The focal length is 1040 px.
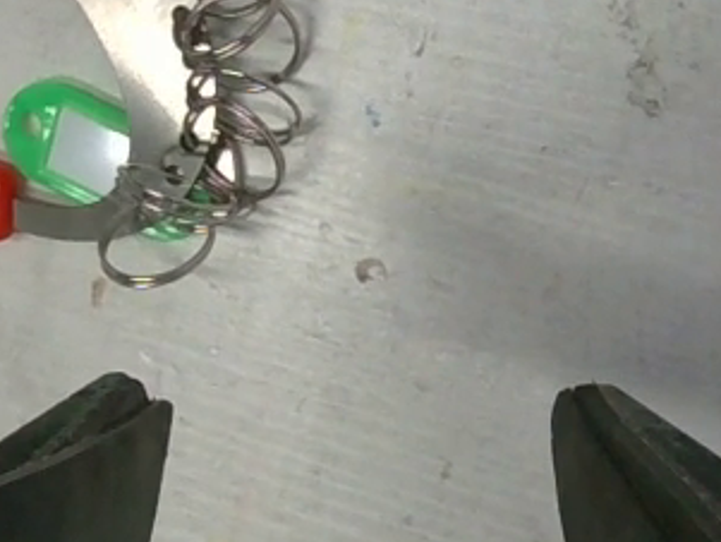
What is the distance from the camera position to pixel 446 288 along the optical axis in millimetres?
207

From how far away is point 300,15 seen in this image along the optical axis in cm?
20.0

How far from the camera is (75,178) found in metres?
0.223

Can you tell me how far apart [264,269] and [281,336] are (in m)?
0.015

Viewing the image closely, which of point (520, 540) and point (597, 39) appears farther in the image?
point (520, 540)

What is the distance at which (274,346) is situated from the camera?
0.221m

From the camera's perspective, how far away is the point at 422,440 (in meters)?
0.218

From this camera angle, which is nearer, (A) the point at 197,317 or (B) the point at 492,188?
(B) the point at 492,188

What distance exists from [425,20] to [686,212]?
0.060m

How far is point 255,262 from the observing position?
0.712ft

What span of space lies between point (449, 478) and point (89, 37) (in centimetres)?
11.8

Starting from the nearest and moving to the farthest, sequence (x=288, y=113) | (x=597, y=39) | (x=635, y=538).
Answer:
(x=635, y=538)
(x=597, y=39)
(x=288, y=113)

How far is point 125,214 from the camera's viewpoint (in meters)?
0.222

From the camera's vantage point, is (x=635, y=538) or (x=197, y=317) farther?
(x=197, y=317)

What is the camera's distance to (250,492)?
9.19 inches

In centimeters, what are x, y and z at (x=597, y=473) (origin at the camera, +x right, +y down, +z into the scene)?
(2.7, 2.3, 11.8)

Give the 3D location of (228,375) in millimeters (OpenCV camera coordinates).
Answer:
(-28, 23, 226)

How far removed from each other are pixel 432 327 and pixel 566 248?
0.032 metres

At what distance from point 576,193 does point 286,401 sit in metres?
0.077

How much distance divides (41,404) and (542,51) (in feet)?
0.457

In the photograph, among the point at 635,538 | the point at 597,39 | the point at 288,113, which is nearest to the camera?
the point at 635,538

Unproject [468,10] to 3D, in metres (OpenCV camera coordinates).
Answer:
(0.020, -0.048, 0.191)

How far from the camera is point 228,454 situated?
23.2 cm
